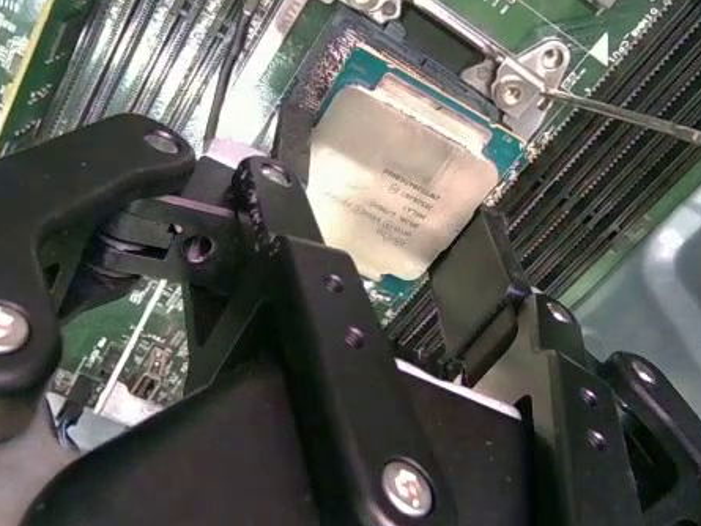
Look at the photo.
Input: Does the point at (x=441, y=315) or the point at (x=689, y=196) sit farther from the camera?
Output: the point at (x=689, y=196)
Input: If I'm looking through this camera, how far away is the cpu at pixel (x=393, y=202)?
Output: 149 millimeters
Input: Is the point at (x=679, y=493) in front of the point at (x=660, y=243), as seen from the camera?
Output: yes
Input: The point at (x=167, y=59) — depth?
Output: 157 millimeters
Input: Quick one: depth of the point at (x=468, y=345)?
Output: 136 millimeters
